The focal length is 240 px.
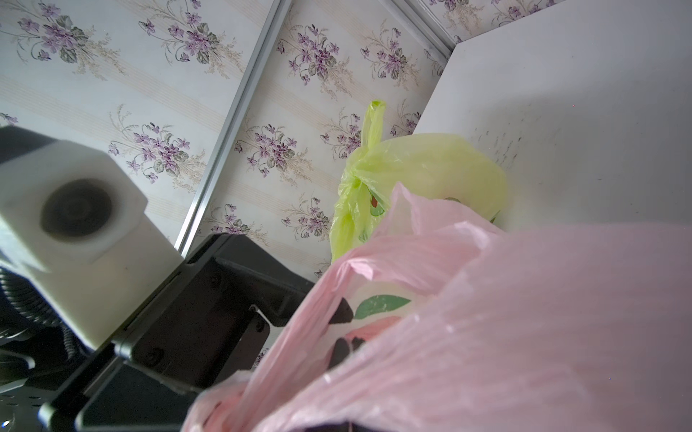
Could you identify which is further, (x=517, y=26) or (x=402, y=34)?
(x=402, y=34)

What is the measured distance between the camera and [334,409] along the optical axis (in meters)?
0.064

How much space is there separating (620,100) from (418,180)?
0.246 m

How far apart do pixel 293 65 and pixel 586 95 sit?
524 mm

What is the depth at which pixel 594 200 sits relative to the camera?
0.268 metres

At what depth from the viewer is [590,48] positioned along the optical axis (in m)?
0.331

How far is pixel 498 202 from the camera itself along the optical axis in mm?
315

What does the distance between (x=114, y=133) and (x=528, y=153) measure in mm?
739

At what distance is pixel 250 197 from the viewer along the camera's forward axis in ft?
1.982

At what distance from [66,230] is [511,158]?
1.500ft

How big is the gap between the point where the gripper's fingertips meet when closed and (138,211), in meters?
0.101

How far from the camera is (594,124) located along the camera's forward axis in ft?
0.965

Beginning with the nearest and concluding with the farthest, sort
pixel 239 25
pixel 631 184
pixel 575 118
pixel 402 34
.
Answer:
pixel 631 184, pixel 575 118, pixel 239 25, pixel 402 34

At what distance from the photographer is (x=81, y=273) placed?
96 mm

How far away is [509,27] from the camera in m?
0.477

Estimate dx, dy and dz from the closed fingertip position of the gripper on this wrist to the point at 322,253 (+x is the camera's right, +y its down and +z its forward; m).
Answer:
(-0.077, 0.056, 0.626)

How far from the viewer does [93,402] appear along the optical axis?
85 millimetres

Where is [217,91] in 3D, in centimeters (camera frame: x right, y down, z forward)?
(-28.2, -24.5, 51.9)

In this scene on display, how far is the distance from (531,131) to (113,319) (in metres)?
0.478

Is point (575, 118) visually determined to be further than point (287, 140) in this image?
No

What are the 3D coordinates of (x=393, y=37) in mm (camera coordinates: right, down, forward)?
(111, -416, 610)

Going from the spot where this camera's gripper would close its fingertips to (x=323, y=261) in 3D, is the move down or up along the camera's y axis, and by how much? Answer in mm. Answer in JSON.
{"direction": "down", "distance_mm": 81}

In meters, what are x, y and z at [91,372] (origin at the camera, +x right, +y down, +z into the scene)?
(-0.103, 0.059, 0.097)

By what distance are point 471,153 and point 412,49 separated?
473 millimetres

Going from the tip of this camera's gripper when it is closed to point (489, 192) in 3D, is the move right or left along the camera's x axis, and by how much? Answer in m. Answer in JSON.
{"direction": "right", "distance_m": 0.176}

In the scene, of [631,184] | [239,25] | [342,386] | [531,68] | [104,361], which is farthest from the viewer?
[239,25]
